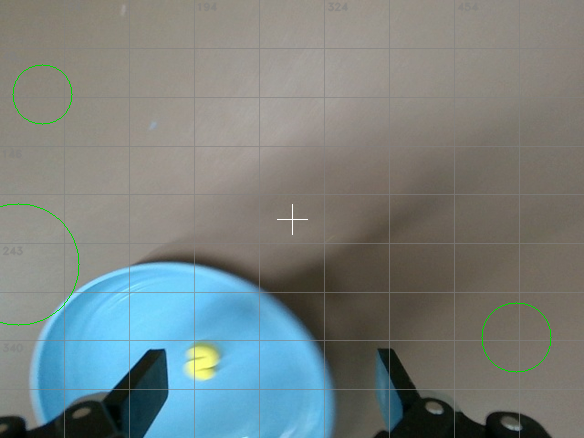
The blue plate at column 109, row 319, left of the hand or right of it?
left
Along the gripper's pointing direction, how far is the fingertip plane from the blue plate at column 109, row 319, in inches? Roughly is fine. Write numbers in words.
three inches
